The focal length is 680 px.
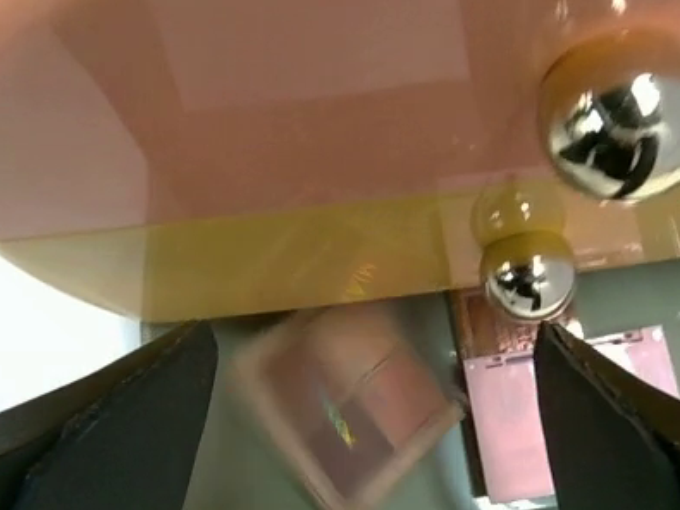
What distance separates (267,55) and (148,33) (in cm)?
1.4

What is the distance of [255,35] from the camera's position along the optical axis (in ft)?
0.264

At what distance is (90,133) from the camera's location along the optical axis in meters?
0.097

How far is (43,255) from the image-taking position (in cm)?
13.8

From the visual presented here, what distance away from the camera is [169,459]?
0.410ft

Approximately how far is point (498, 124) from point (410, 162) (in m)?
0.017

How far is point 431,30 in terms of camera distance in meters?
0.081

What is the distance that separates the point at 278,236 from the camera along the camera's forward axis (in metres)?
0.139

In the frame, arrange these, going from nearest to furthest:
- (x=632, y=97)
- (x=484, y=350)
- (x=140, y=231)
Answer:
(x=632, y=97)
(x=140, y=231)
(x=484, y=350)

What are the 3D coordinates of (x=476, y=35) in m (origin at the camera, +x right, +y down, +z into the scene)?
(0.017, -0.027, 0.083)

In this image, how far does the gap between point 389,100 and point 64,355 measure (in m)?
0.250

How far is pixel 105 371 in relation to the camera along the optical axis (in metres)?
0.115

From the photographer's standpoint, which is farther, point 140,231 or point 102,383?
point 140,231

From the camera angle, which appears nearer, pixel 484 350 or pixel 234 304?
pixel 234 304

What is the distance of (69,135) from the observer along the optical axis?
0.097 m

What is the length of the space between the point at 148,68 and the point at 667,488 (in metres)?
0.079

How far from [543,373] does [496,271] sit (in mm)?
26

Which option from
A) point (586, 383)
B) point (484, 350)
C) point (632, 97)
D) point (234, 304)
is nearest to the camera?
point (632, 97)

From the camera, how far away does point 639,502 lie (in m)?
0.083

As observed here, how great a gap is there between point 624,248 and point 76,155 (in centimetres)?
13.3

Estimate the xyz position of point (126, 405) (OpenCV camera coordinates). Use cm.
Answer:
(-3.3, 2.3, 10.7)

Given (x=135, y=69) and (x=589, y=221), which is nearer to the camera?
(x=135, y=69)

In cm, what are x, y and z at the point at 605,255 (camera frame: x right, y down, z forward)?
(7.1, 0.0, 17.6)
